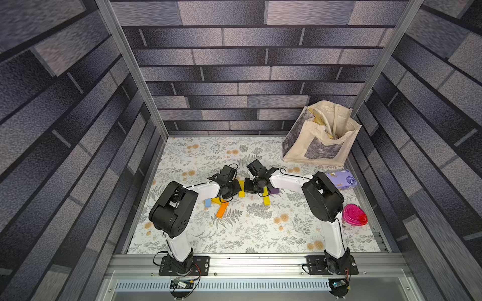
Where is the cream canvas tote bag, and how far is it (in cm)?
(320, 134), 88.6 cm
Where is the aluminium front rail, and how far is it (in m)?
(278, 266), 0.769 m
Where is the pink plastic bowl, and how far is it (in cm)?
(352, 213), 79.8 cm
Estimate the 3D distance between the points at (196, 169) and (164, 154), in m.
0.247
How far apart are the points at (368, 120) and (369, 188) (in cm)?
37.1
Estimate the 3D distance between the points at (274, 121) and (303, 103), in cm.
21.0
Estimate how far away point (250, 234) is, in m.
0.838
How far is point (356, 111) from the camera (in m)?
1.081
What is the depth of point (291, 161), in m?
1.097
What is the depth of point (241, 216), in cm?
89.5
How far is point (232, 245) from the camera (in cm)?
80.7
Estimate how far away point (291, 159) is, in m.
1.095
